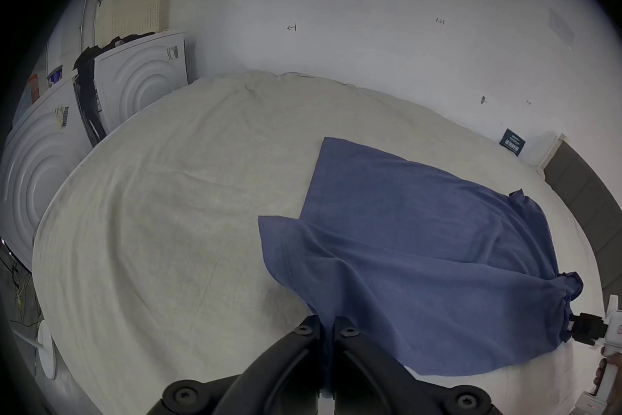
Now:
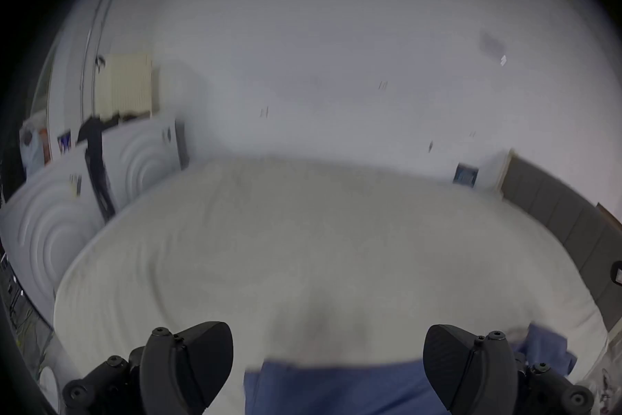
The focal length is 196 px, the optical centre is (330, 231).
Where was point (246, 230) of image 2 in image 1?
[248, 143]
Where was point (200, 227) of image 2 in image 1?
[188, 139]
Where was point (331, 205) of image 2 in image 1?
[369, 129]
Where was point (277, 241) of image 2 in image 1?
[292, 159]
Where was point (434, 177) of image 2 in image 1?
[480, 132]
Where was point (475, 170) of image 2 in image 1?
[522, 142]
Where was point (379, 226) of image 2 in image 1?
[433, 167]
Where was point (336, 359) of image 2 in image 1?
hidden
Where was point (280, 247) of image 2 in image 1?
[296, 168]
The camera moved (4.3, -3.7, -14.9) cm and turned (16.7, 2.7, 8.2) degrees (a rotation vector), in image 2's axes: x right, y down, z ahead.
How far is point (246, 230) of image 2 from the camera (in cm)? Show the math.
Match in image 1: (248, 143)
Lens distortion: too large to triangulate
Estimated depth ≈ 47.2 cm
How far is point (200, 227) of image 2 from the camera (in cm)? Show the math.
Match in image 1: (188, 139)
Lens distortion: too large to triangulate
Estimated depth ≈ 46.4 cm
